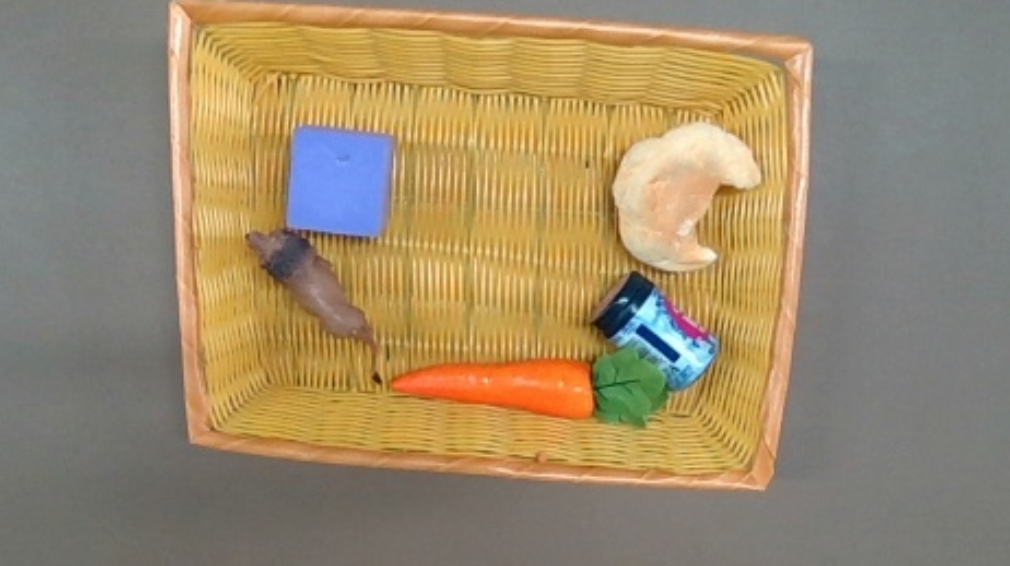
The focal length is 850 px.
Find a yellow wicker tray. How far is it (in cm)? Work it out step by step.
Location: (517, 114)
Endpoints: (178, 227), (797, 264)
Size in pixels = sqrt((797 - 178)**2 + (264 - 227)**2) = 620 px
Actual size ~ 39.3 cm
Depth = focal length * actual size / size in pixels = 850 * 39.3 / 620 = 53.9 cm
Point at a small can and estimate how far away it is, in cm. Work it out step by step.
Location: (635, 315)
Endpoints: (611, 294), (702, 375)
Size in pixels = sqrt((702 - 611)**2 + (375 - 294)**2) = 122 px
Actual size ~ 8.1 cm
Depth = focal length * actual size / size in pixels = 850 * 8.1 / 122 = 56.4 cm
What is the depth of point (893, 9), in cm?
55.9
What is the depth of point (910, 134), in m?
0.574
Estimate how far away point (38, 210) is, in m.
0.602
